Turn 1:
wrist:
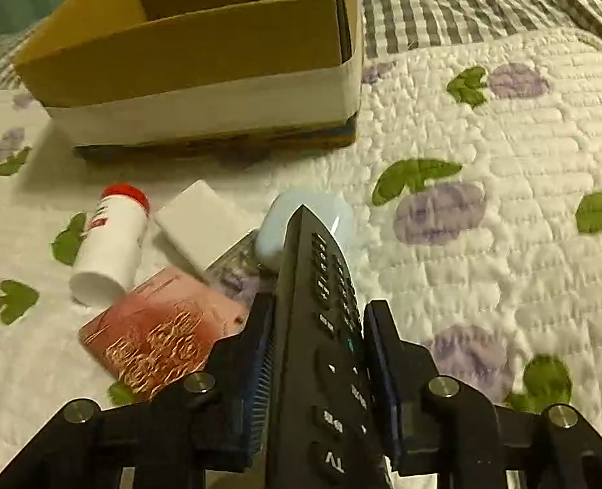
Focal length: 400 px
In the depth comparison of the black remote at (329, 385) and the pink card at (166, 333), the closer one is the black remote.
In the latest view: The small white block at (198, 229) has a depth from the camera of 21.7 centimeters.
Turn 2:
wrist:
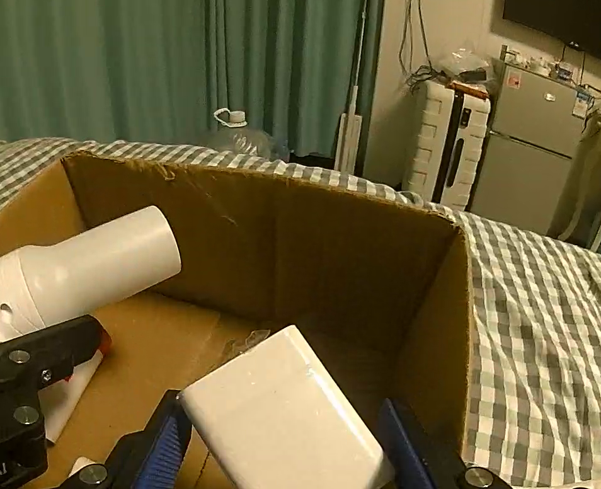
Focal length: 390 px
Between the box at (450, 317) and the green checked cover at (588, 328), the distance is 20.9 centimeters.
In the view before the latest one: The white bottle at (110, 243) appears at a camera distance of 20.6 centimeters.
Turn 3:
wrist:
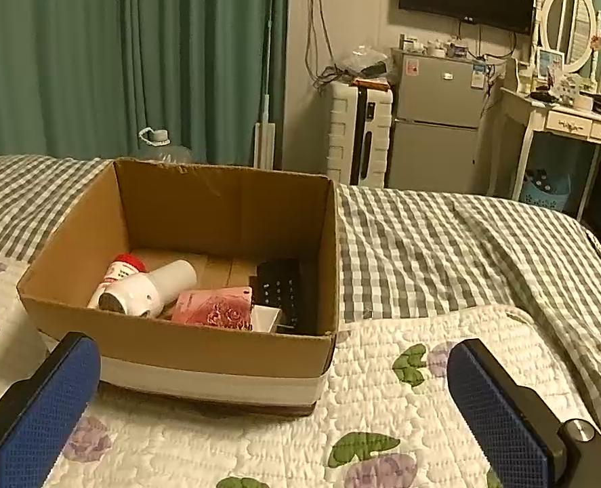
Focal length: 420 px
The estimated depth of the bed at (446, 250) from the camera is 47.4 centimeters.
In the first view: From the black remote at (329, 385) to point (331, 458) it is 1.8 centimeters.
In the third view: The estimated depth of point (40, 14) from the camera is 122.2 centimeters.
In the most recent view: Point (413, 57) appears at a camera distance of 158.7 centimeters.
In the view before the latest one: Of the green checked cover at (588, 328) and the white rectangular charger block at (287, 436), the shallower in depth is the white rectangular charger block.
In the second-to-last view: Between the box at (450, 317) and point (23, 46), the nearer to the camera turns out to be the box at (450, 317).
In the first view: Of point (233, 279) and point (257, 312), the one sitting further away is point (233, 279).
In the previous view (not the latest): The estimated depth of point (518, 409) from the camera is 19.3 centimeters.
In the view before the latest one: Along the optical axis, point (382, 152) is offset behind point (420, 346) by 182.4 centimeters.
